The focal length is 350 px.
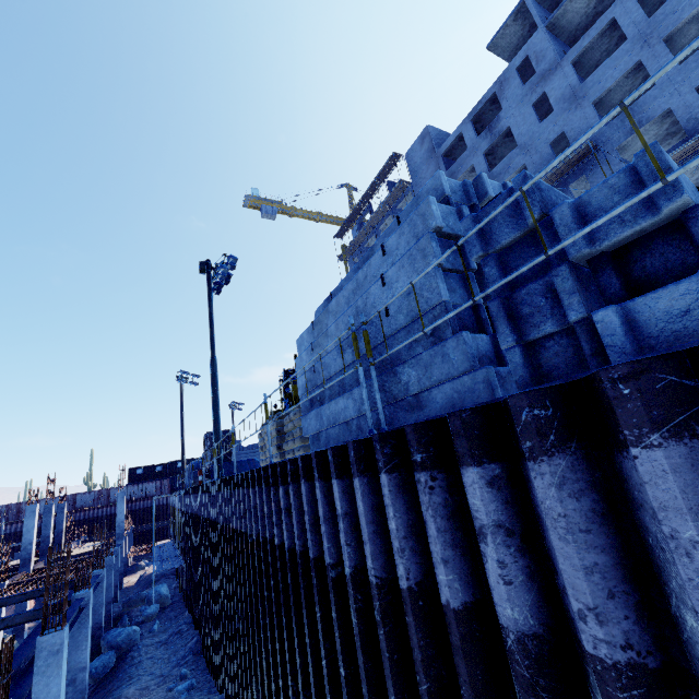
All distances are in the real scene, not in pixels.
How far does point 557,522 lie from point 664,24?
104 feet

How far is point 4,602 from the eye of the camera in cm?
1608

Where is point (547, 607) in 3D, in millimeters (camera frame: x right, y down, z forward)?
(1088, 1417, 1918)

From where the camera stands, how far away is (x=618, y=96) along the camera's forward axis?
2394cm

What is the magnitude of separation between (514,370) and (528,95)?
34.5 metres

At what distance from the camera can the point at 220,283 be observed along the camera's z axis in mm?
19250

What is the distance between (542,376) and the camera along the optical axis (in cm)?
235

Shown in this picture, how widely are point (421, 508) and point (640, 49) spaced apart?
104 feet

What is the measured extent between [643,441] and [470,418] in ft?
3.10

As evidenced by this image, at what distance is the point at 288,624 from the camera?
5.27m

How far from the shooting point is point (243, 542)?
796cm

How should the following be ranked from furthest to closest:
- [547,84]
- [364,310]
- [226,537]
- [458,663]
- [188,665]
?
[547,84] > [188,665] > [226,537] > [364,310] > [458,663]

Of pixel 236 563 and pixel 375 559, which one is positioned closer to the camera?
pixel 375 559

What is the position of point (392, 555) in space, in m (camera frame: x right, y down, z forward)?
(0.39, 1.86, 3.16)

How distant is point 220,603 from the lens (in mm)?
10289

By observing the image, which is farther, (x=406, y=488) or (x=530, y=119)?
(x=530, y=119)

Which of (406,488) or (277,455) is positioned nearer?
(406,488)

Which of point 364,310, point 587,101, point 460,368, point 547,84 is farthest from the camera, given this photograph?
point 547,84

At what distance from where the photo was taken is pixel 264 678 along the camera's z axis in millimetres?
6211

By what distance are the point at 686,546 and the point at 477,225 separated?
7.12 feet

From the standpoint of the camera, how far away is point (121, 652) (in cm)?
1638

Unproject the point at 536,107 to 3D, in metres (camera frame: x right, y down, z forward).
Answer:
(15.17, -19.59, 28.30)

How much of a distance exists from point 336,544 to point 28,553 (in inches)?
1240
